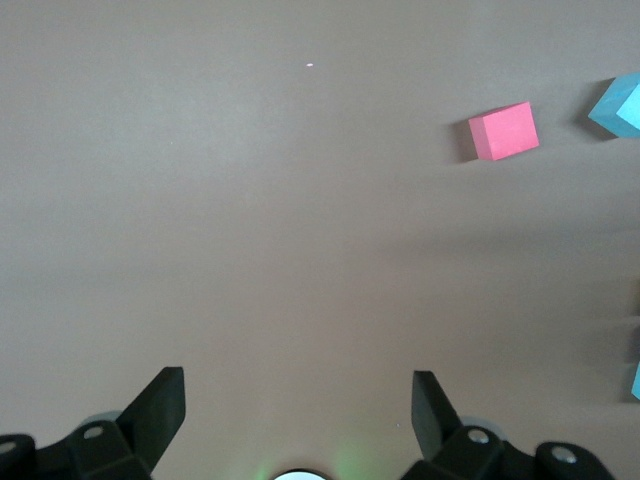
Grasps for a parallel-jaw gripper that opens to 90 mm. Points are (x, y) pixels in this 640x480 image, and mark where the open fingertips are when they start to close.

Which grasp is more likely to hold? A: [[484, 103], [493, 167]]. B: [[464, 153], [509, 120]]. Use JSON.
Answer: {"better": "A", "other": "finger_hits_object"}

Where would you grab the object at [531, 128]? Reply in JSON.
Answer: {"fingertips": [[491, 106], [510, 157]]}

